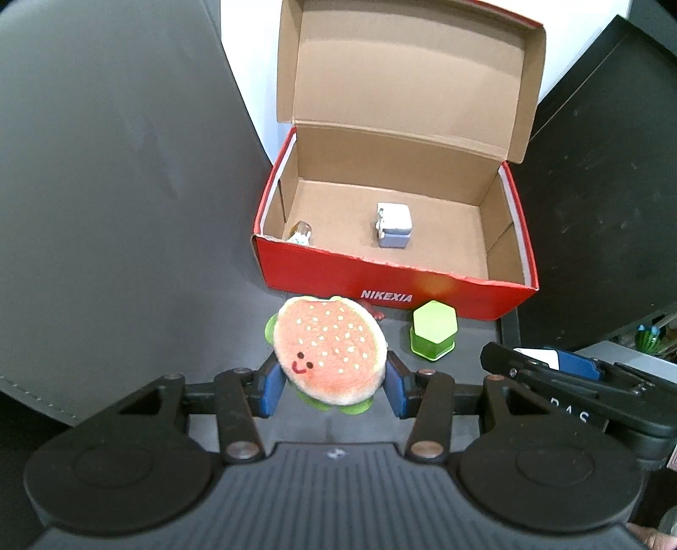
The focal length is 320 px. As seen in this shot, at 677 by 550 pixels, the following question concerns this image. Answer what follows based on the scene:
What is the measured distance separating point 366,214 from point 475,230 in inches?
6.75

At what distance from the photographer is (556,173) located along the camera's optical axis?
0.324 meters

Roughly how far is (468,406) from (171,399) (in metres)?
0.094

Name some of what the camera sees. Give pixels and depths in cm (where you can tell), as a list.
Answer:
- dark grey mat [106,212]
- burger plush [330,351]: 12.1 cm
- open red shoebox [394,279]: 31.1 cm
- lilac-and-white cube charger [394,224]: 38.2 cm

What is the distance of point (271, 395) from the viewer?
103 mm

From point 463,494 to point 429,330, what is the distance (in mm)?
277

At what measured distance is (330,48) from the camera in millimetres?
309

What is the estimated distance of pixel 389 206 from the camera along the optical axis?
39.5cm

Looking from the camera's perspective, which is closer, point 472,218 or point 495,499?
point 495,499

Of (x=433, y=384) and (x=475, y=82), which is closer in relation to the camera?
(x=433, y=384)

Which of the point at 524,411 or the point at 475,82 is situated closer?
the point at 524,411

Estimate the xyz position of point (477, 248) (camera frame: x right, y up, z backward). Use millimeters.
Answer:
(211, 49, -420)

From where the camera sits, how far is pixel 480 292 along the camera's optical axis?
0.986 ft

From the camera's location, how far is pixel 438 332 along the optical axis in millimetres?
307

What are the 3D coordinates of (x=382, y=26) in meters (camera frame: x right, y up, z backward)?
(0.060, 0.326, -0.287)

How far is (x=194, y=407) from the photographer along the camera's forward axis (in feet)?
0.290

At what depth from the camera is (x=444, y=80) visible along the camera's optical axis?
330mm

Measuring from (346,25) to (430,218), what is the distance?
0.998ft
